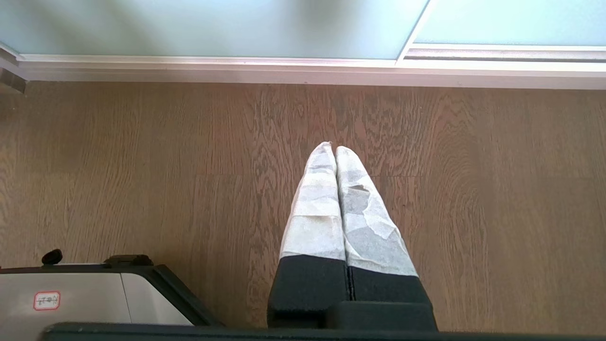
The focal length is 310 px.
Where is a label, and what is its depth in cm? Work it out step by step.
Location: (47, 299)
Opposite edges: (33, 300), (59, 300)
Size in the image = 59 − 33 = 26 px
Physical size ≈ 3.3 cm
Distance = focal length × physical size / size in the image = 310 × 3.3 / 26 = 39.3 cm
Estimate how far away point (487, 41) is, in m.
0.589
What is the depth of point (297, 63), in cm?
66.9
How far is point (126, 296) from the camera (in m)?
0.395
